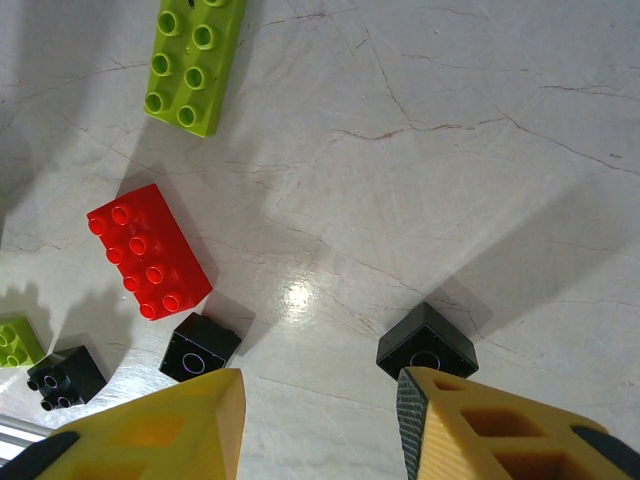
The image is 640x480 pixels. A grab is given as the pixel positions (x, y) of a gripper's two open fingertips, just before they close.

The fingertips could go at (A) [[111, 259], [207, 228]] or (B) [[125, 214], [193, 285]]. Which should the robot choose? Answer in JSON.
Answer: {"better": "A", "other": "too_narrow"}

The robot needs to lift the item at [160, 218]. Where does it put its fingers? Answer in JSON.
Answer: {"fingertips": [[97, 254], [224, 238]]}

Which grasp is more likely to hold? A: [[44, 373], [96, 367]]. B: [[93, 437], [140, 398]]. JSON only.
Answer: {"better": "A", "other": "misses"}

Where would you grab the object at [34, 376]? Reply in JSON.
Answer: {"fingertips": [[43, 330], [89, 411]]}

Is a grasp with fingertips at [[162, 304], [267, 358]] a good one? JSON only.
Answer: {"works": false, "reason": "blocked"}

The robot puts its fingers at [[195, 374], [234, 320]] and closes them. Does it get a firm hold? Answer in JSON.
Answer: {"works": true}

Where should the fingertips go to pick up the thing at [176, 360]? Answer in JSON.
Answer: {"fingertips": [[159, 359], [254, 314]]}

